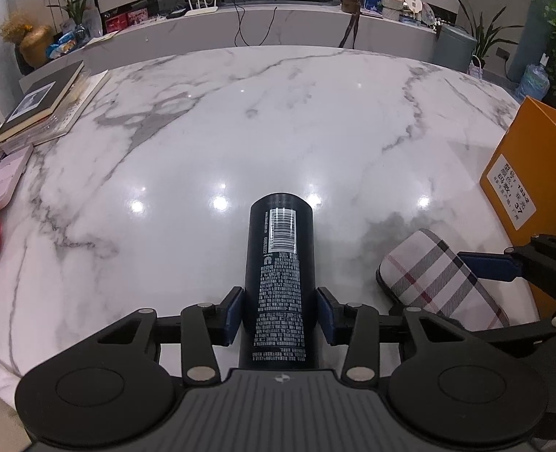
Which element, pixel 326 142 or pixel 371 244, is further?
pixel 326 142

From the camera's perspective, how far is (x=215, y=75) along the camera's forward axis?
0.354m

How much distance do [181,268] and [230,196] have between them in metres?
0.070

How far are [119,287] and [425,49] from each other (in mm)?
1970

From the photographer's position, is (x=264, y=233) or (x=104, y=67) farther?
(x=104, y=67)

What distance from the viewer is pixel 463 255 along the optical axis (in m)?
0.161

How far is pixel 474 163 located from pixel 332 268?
0.229 meters

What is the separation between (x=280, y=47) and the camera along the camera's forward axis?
17.10 inches

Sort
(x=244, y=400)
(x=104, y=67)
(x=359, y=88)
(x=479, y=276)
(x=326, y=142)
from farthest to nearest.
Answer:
(x=104, y=67) > (x=359, y=88) > (x=326, y=142) > (x=479, y=276) > (x=244, y=400)

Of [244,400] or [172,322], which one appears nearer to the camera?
[244,400]

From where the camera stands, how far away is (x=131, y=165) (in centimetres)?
24.1

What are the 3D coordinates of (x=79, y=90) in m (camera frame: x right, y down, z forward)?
(-0.353, -0.241, 0.338)

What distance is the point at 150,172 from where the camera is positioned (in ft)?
0.765

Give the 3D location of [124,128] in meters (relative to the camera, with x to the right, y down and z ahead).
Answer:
(-0.190, -0.122, 0.283)

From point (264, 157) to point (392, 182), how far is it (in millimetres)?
117

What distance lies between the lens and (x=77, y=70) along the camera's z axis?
1.114 ft

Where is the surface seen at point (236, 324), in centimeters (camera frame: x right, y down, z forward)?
(-1.9, 4.4, 11.6)

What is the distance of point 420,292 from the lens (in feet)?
0.476

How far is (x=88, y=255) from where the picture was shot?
0.181 m

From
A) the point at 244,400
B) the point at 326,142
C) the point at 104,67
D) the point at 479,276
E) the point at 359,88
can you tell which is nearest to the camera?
the point at 244,400

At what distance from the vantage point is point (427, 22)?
1.228 metres

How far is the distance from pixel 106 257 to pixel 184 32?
162.1 cm

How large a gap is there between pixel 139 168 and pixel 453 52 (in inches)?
69.78
